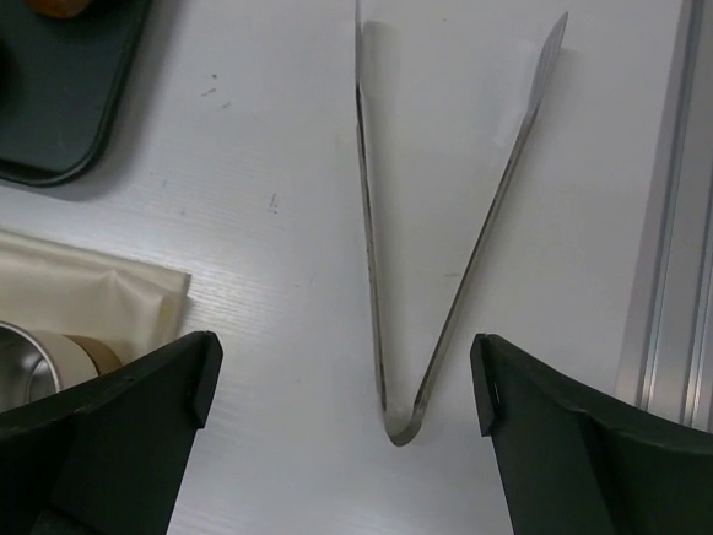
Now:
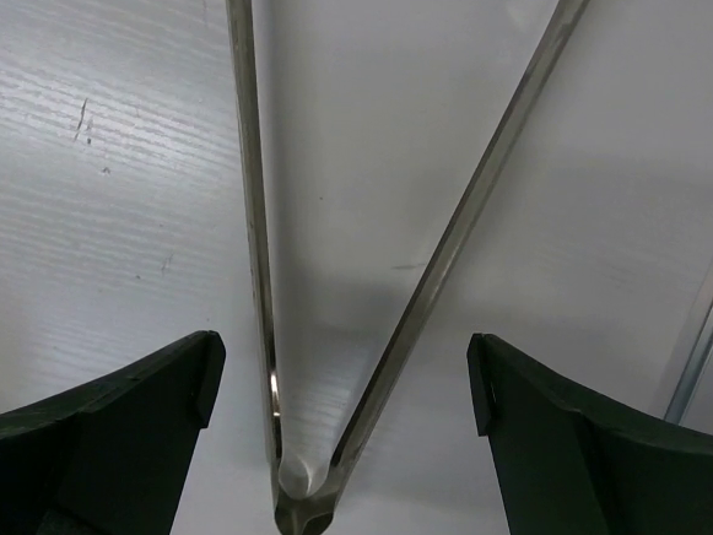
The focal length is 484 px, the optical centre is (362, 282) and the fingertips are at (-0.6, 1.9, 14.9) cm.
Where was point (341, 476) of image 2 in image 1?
[420, 415]
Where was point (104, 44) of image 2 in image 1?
[287, 166]
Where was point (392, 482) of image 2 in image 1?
[458, 420]
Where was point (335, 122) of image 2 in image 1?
[408, 193]
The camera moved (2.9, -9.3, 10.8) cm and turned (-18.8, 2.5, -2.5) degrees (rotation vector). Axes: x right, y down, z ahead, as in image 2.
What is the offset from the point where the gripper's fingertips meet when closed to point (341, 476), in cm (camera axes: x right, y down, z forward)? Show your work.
Same point in image 1: (420, 415)
Lens distortion: small
Without the rotation = (420, 415) rotated by (18.8, -2.5, 2.5) degrees = (395, 255)
Disparity in y = 255 - 476 = -221 px
Pixels from centre = 255 - 282 = -27 px
Depth = (focal length · move down - pixels from centre · move ahead) / disparity = (484 · (-9.3) - (-27) · 10.8) / (-221) = (-4501.2 - (-291.6)) / (-221) = -4209.6 / (-221) = 19.0 cm
Right of the camera = (x - centre x) · depth / focal length = (341 - 362) · 19.0 / 484 = -0.8 cm
Down from the camera = (y - centre y) · depth / focal length = (476 - 282) · 19.0 / 484 = 7.6 cm
From the fingertips = (right, down, depth) - fingertips = (-0.8, 7.6, 19.0) - (-0.6, 1.9, 14.9) = (-0.2, 5.7, 4.1) cm
Would closing now pinch that exact spot? no
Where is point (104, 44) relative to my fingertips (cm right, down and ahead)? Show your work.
Same point in image 1: (287, 166)
Lens distortion: small
Without the rotation = (287, 166) rotated by (18.8, -2.5, 2.5) degrees = (262, -30)
Disparity in x = 262 - 104 = 158 px
Pixels from centre = 262 - 362 = -100 px
Depth = (focal length · move right - pixels from centre · move ahead) / disparity = (484 · 2.9 - (-100) · 10.8) / 158 = (1403.6 - (-1080)) / 158 = 2483.6 / 158 = 15.7 cm
Right of the camera ≈ -8.5 cm
Down from the camera ≈ -7.8 cm
From the fingertips = (right, down, depth) - fingertips = (-8.5, -7.8, 15.7) - (-0.6, 1.9, 14.9) = (-7.9, -9.7, 0.8) cm
Would closing now pinch that exact spot? no
